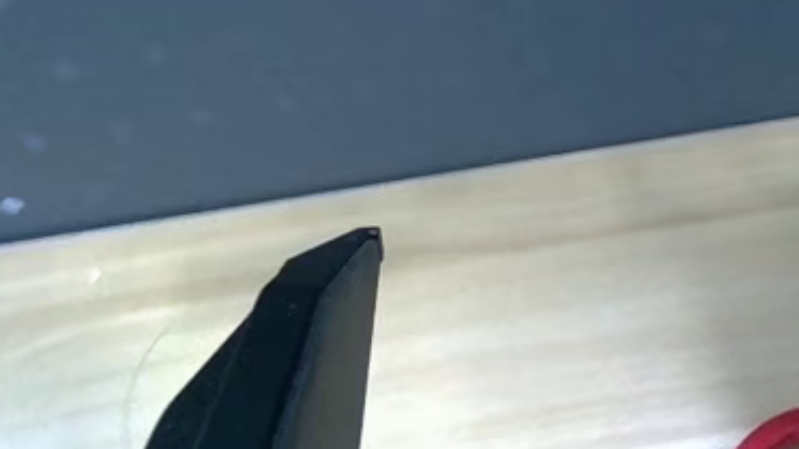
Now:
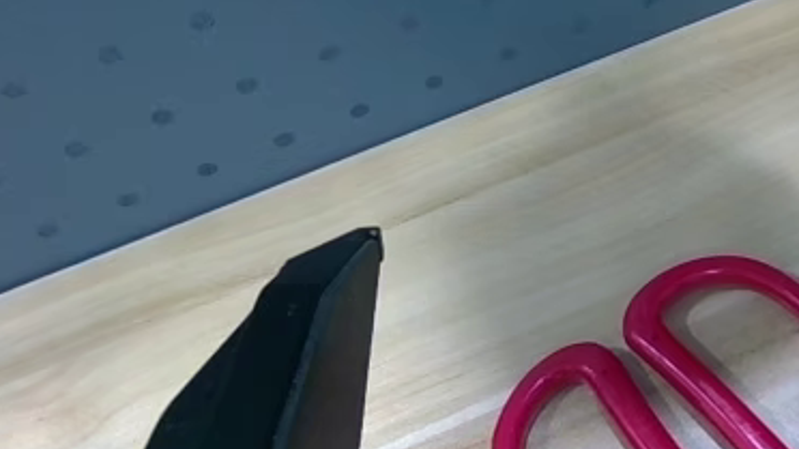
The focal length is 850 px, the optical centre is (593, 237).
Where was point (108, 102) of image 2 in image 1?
[411, 51]
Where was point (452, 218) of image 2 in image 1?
[701, 232]
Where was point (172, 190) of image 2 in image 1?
[440, 145]
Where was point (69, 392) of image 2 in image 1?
hidden
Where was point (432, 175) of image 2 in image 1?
[689, 183]
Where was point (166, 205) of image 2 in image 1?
[430, 157]
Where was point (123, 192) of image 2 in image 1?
[395, 137]
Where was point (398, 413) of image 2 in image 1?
[617, 425]
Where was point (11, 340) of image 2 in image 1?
[258, 251]
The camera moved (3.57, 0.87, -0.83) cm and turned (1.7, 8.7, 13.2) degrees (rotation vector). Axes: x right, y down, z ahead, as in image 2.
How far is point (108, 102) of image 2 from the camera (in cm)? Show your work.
In image 1: (411, 51)
Lens distortion: small
Without the rotation = (411, 51) rotated by (-1.7, -8.7, -13.2) degrees = (236, 132)
Parallax in x = 236 − 108 = 128 px
Pixels from centre = 236 − 593 = -357 px
Depth = (focal length × move right − pixels from centre × move ahead) ÷ parallax = (850 × 3.57 − (-357) × (-0.83)) ÷ 128 = (3034.5 − 296.31) ÷ 128 = 2738.19 ÷ 128 = 21.4 cm
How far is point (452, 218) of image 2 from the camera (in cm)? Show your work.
In image 1: (701, 232)
Lens distortion: small
Without the rotation = (701, 232) rotated by (-1.7, -8.7, -13.2) degrees = (571, 247)
Parallax in x = 571 − 452 = 119 px
Pixels from centre = 571 − 593 = -22 px
Depth = (focal length × move right − pixels from centre × move ahead) ÷ parallax = (850 × 3.57 − (-22) × (-0.83)) ÷ 119 = (3034.5 − 18.26) ÷ 119 = 3016.24 ÷ 119 = 25.3 cm
